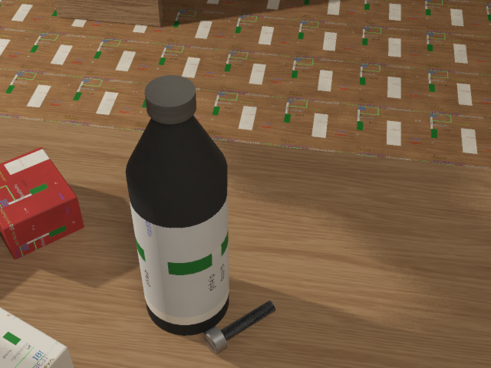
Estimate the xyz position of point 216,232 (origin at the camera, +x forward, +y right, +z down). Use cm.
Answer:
(48.5, -1.9, 3.3)

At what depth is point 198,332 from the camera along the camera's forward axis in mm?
554

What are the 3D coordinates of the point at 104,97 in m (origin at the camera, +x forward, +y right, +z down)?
(1.761, -0.344, -0.211)

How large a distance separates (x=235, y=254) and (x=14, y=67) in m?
1.41

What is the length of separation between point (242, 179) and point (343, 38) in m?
1.35

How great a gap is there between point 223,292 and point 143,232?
0.10 m

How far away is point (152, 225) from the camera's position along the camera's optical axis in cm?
46.7

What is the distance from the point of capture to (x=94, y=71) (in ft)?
6.01

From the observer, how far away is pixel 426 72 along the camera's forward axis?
1.84 meters

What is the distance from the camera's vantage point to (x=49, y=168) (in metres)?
0.62

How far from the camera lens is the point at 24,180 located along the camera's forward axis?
2.006 ft

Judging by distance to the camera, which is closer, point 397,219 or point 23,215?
point 23,215

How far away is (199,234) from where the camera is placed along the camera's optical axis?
0.47m

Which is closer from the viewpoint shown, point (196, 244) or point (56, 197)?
point (196, 244)

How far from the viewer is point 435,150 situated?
1641mm

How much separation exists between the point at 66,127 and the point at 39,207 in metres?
0.15

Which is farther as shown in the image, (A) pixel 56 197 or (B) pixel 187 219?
(A) pixel 56 197
